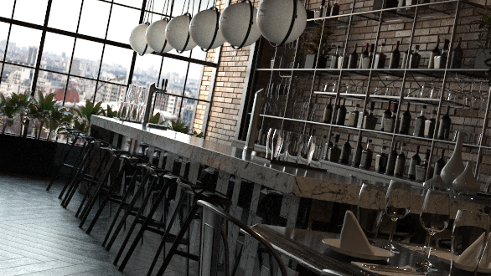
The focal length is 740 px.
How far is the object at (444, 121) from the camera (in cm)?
610.6
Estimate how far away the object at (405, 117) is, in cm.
660.5
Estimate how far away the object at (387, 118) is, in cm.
689.1
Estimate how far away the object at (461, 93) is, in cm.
582.5
